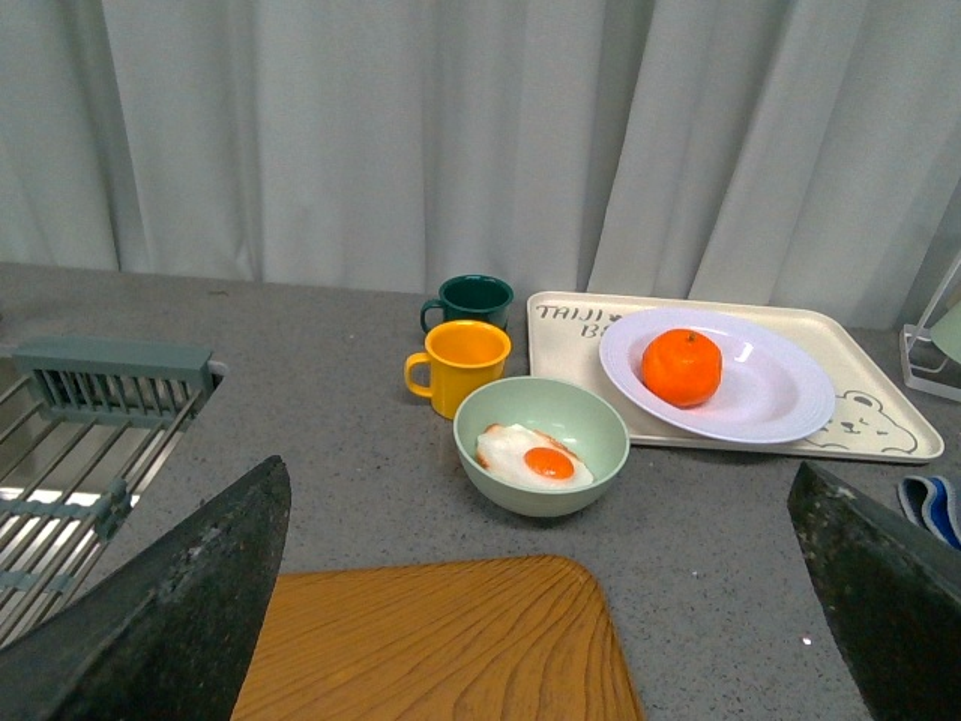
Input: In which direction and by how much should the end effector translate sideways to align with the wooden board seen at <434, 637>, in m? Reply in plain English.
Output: Measured left/right from the fingertips, the wooden board seen at <434, 637> sits 0.037 metres to the left.
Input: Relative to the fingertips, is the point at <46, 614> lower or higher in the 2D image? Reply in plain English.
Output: The point at <46, 614> is lower in the 2D image.
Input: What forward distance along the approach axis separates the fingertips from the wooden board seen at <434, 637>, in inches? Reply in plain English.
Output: The wooden board seen at <434, 637> lies ahead of the gripper tips, along the gripper axis, by 6.0 inches.
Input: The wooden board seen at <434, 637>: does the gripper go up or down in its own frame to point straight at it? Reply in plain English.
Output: In the gripper frame, the vertical direction toward the wooden board seen at <434, 637> is down.
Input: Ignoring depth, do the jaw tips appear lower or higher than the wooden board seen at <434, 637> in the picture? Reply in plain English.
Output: The jaw tips are higher in the picture.
